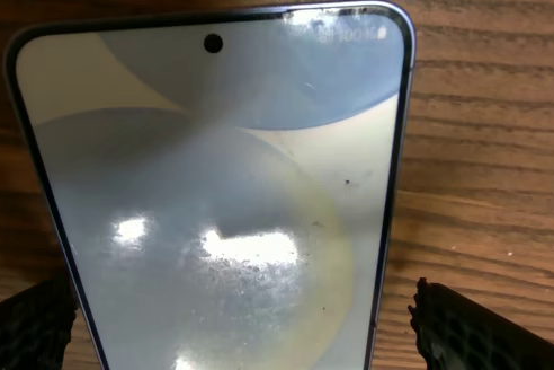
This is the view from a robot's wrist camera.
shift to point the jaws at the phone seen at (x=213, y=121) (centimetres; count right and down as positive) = (-0.6, -4.7)
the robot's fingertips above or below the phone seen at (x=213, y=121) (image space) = below
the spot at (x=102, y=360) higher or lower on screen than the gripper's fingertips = lower
